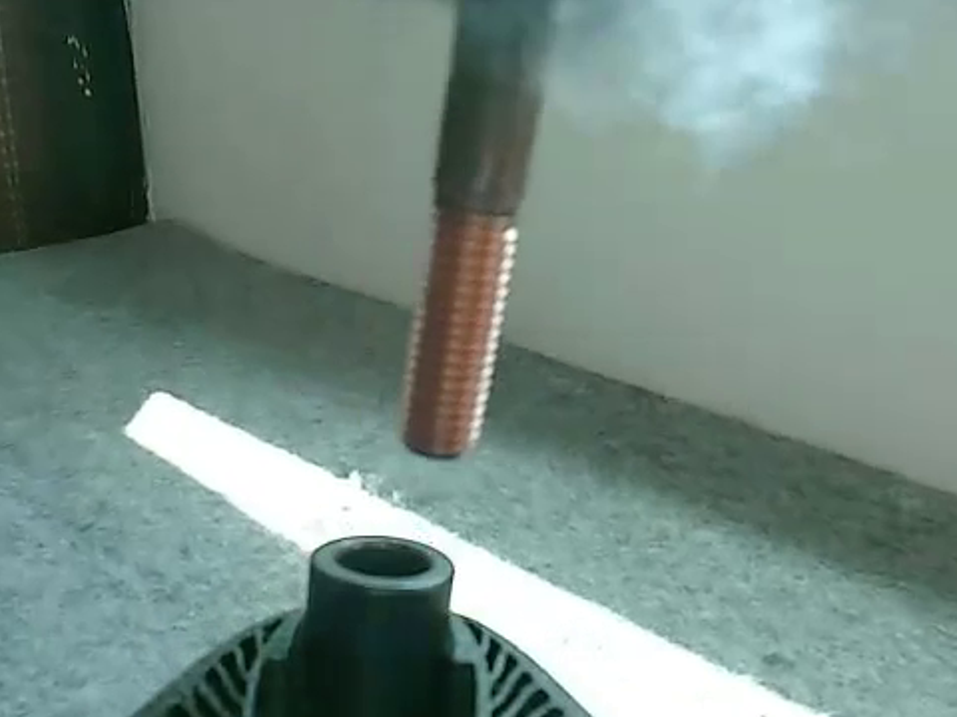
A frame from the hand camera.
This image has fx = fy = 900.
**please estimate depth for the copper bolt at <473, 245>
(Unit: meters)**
0.093 m

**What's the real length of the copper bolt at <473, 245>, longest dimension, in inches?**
1.0 in

